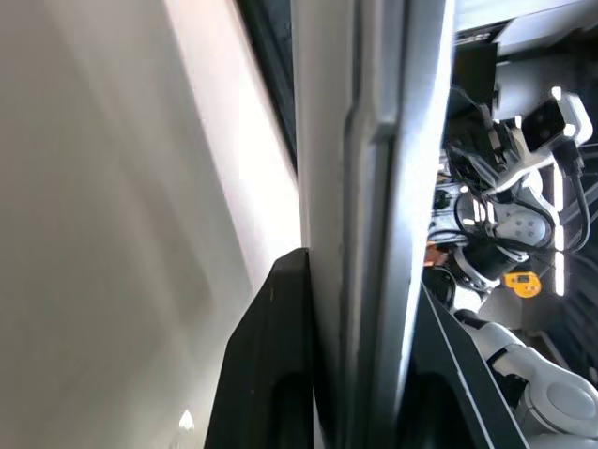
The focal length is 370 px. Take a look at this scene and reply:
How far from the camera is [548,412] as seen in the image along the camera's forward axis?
34.2 cm

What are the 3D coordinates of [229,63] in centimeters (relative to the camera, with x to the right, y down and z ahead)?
(-6.2, -14.3, 32.6)

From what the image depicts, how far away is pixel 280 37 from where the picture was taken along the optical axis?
0.39 m

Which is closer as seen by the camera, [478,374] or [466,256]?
[478,374]

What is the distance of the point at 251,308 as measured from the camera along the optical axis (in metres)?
0.07

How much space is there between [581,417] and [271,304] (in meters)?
0.41

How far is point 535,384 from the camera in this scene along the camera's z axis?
366mm

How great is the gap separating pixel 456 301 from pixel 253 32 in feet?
1.32

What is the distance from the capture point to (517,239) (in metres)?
0.44

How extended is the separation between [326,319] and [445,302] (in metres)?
0.46

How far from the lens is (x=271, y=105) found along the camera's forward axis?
0.42 metres

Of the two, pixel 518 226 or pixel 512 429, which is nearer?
pixel 512 429

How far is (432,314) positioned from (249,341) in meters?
0.04

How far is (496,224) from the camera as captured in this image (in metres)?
0.45

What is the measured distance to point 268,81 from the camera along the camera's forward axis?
40.6cm

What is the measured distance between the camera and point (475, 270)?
47.4 centimetres

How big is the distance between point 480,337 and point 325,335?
42.8 cm

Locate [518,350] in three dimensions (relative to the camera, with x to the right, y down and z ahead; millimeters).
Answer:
(239, 138, 399)

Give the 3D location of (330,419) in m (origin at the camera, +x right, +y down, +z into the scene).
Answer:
(0.006, 0.035, 0.066)

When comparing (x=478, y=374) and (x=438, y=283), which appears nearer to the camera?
(x=478, y=374)

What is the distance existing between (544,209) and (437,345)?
44.0 cm
